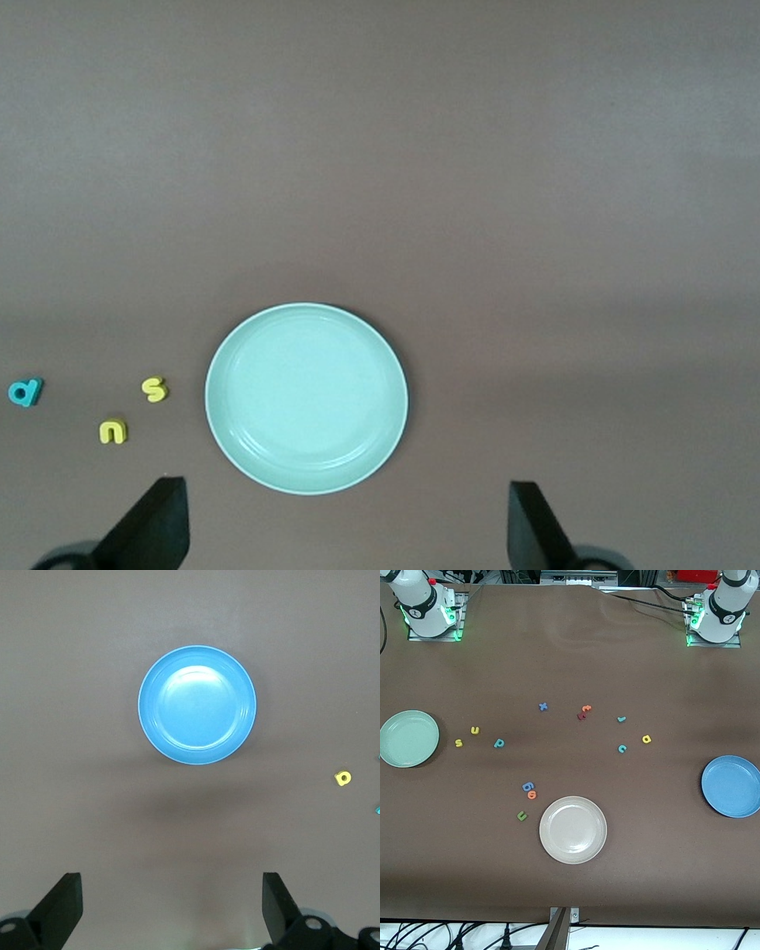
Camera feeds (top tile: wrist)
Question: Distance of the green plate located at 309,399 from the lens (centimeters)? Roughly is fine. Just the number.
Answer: 55

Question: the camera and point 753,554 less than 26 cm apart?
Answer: no

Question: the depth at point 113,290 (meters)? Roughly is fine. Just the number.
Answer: 0.54

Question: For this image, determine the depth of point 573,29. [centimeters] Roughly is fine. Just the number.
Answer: 50

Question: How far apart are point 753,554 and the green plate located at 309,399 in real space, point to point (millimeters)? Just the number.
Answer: 515

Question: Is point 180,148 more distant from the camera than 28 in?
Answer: no

